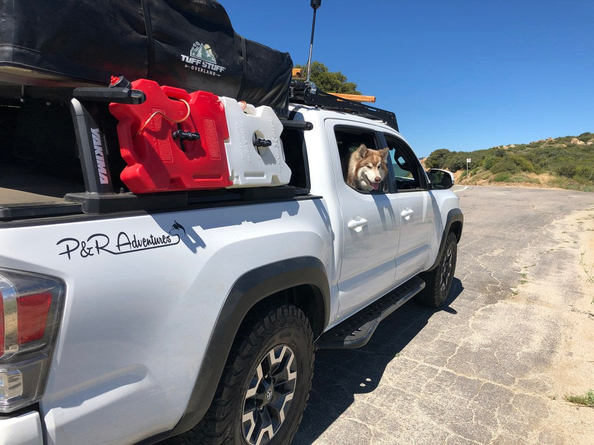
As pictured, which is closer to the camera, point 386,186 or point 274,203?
point 274,203

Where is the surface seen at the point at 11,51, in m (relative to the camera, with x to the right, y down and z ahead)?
(-1.00, -0.60, 1.43)

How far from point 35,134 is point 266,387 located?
2100 mm

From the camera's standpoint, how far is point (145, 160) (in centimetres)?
160

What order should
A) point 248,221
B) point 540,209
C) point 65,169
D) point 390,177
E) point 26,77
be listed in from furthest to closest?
point 540,209
point 390,177
point 65,169
point 248,221
point 26,77

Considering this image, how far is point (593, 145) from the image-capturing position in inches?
2074

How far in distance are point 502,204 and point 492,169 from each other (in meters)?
27.1

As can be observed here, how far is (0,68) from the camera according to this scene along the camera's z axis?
58.6 inches

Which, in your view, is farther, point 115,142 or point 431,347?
point 431,347

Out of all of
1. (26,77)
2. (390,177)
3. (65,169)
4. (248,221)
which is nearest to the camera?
(26,77)

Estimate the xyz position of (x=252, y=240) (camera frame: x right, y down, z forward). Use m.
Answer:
(-0.22, 0.09, 2.00)

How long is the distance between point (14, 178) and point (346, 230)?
1989 mm

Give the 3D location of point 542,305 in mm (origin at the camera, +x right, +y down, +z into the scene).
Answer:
(3314, 1118, 5527)

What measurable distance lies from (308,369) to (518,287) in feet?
16.2

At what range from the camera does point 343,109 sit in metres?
3.88

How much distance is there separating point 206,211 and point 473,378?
9.65 feet

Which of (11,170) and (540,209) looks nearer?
(11,170)

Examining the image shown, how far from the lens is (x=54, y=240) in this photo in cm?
133

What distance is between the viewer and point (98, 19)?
1621 millimetres

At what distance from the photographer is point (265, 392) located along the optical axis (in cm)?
222

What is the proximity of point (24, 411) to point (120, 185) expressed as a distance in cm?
92

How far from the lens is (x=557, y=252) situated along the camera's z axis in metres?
8.79

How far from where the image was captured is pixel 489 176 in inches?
1582
